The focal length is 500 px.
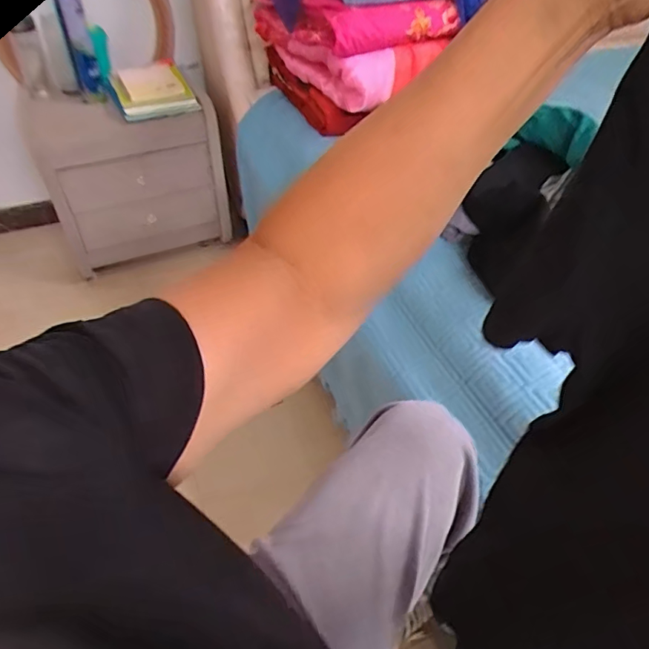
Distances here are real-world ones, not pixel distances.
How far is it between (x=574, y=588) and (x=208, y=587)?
247 mm

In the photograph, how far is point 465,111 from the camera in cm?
25.7

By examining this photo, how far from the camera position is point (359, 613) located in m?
0.48

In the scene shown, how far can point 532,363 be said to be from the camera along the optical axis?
0.66 m

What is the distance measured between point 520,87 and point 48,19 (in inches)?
43.39

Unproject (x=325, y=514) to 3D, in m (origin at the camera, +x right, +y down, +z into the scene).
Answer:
(0.002, 0.186, 0.489)

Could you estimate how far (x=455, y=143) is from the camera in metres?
0.27

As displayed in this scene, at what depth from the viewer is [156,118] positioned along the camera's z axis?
48.82 inches

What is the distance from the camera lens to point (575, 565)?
1.094ft

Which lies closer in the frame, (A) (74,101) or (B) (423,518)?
(B) (423,518)

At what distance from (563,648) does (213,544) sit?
259 millimetres

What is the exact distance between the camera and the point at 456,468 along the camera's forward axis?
53.3cm

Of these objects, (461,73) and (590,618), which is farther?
(590,618)

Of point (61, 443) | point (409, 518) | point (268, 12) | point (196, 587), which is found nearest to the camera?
point (61, 443)

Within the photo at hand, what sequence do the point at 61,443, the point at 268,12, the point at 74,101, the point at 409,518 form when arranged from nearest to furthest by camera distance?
1. the point at 61,443
2. the point at 409,518
3. the point at 268,12
4. the point at 74,101

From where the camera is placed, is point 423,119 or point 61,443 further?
point 423,119

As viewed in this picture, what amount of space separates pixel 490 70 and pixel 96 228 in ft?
4.31

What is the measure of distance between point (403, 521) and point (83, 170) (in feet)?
3.67

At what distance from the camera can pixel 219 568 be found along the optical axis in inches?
10.16

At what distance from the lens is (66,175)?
1.21 metres

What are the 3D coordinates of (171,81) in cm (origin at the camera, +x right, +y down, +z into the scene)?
(-36.3, -57.8, 117.9)

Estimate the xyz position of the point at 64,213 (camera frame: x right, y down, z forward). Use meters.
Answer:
(-0.735, -0.314, 1.401)

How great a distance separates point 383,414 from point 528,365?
8.96 inches
